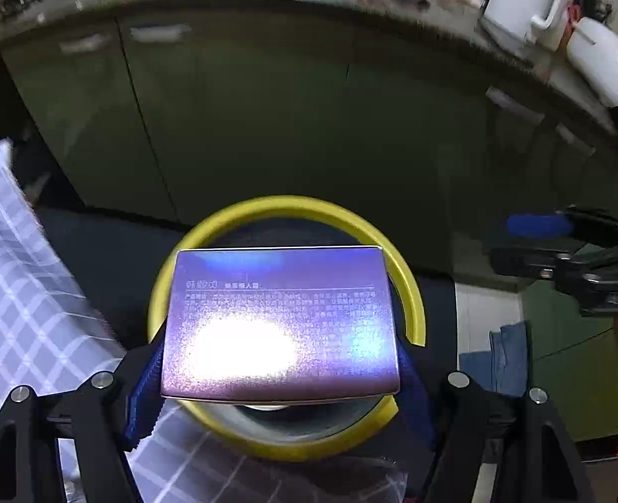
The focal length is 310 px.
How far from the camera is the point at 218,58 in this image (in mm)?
452

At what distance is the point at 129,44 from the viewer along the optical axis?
16.22 inches

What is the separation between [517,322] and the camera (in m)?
1.052

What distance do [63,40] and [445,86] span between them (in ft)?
2.556

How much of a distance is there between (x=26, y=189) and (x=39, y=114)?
2.270 feet

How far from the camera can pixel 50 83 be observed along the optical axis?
465 millimetres

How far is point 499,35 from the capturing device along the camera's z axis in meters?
0.412

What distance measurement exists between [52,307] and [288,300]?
21.4cm

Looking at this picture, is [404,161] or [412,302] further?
[404,161]

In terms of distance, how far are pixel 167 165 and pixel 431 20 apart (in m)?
0.711

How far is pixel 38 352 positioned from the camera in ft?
0.515

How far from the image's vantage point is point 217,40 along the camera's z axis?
0.419 m

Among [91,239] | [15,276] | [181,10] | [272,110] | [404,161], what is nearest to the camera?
[15,276]

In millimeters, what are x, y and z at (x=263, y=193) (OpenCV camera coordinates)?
(-120, -155, 801)

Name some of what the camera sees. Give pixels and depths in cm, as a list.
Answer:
- purple box (281, 324): 9.6 cm

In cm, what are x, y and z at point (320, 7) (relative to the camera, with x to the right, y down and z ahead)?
(3.0, -36.8, 35.7)

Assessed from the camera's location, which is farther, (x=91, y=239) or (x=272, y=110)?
(x=91, y=239)

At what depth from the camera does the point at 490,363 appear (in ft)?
3.150
